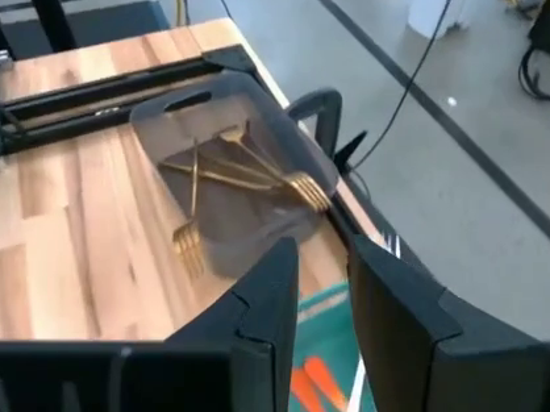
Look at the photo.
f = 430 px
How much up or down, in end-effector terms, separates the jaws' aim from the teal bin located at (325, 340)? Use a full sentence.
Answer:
Aligning the fingers with the teal bin located at (325, 340), as seen in the wrist camera, takes a vertical move of 20.0 cm down.
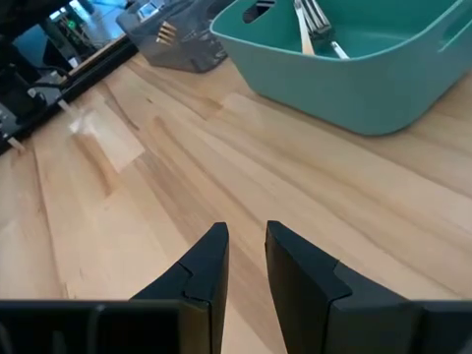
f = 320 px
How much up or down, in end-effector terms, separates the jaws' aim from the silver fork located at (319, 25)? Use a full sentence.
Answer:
Aligning the fingers with the silver fork located at (319, 25), as seen in the wrist camera, takes a vertical move of 8.9 cm up.
